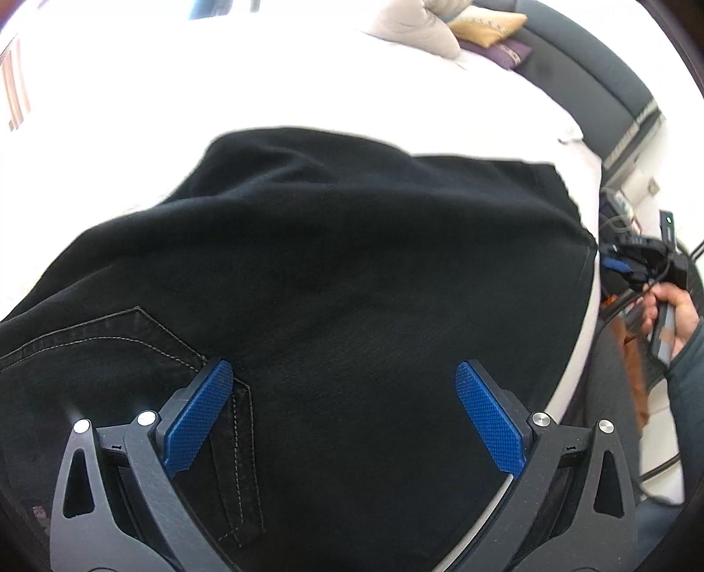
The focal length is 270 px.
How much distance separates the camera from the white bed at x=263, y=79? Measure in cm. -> Somewhere near 36.7 centimeters.
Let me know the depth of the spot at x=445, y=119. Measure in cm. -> That's 43.8 centimeters.
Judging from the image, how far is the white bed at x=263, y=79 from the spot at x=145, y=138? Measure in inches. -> They're about 10.0 inches apart.
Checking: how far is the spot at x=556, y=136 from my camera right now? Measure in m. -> It's 0.792 meters away.
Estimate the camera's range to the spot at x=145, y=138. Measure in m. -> It's roughly 0.231 meters from the lens.
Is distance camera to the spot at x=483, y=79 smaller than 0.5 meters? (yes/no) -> no
